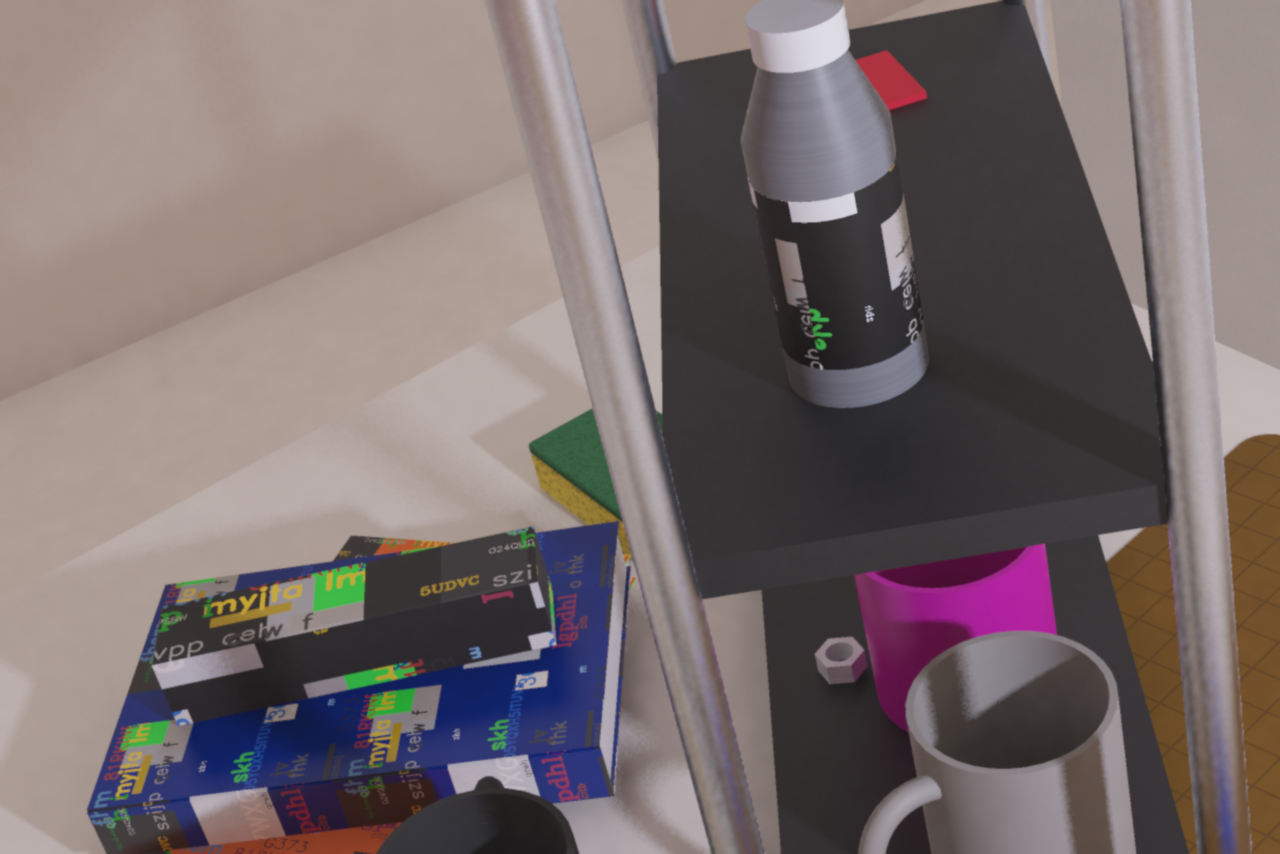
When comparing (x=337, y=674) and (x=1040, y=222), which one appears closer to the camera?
(x=1040, y=222)

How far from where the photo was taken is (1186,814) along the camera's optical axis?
2.936ft

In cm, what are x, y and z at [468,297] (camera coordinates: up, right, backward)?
(18.1, -24.0, -308.0)

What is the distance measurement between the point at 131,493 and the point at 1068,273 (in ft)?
7.348

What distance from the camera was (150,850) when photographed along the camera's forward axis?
984 millimetres

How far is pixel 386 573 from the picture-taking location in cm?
100.4

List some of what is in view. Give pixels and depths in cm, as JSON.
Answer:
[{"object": "nut", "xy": [844, 667], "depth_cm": 97.4}, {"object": "box", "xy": [355, 626], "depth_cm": 98.2}]

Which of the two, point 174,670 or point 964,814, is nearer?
point 964,814

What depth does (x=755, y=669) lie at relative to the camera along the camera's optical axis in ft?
3.362

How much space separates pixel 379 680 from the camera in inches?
39.39

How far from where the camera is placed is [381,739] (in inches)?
38.18

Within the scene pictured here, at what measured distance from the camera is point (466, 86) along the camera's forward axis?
10.651 feet

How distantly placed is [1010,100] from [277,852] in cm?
45.0

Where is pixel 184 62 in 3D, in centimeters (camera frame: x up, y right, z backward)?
(50.1, -62.7, -302.9)

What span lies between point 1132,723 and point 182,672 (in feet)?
1.369

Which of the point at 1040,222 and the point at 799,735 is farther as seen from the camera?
the point at 799,735

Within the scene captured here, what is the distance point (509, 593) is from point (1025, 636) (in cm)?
24.9

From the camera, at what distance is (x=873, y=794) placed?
92.0cm
